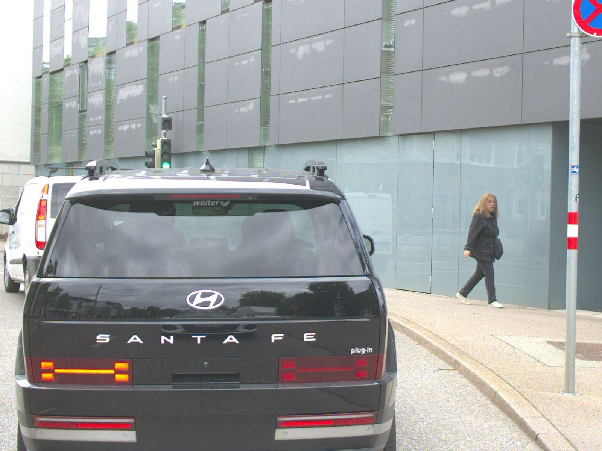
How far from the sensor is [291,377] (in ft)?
18.4

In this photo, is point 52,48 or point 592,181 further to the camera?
point 52,48

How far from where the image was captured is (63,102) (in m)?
45.8

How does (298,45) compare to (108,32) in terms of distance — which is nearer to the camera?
(298,45)

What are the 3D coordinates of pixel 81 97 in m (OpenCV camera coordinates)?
(-7.39, -4.26, 43.34)

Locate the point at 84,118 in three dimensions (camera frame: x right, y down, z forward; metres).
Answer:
(-7.20, -3.52, 42.85)

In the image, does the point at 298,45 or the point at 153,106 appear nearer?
the point at 298,45

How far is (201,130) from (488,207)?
48.0 ft

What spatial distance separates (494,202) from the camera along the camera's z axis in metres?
19.2

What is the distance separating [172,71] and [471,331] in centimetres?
2175

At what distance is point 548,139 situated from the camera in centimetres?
1940

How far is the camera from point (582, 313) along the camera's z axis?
18.8 m

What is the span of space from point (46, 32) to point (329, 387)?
50.4 meters

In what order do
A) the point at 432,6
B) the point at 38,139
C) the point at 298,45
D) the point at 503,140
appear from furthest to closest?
the point at 38,139 > the point at 298,45 > the point at 432,6 > the point at 503,140

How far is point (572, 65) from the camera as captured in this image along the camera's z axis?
1850 cm

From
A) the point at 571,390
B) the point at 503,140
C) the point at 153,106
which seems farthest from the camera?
the point at 153,106

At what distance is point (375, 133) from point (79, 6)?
73.4 feet

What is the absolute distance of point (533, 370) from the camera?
11.1 meters

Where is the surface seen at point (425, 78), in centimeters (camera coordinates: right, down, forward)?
(217, -254, 2241)

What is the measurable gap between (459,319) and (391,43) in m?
8.78

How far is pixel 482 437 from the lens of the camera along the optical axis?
27.5 ft

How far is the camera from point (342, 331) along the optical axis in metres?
5.54

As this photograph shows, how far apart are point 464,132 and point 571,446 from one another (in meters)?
13.9
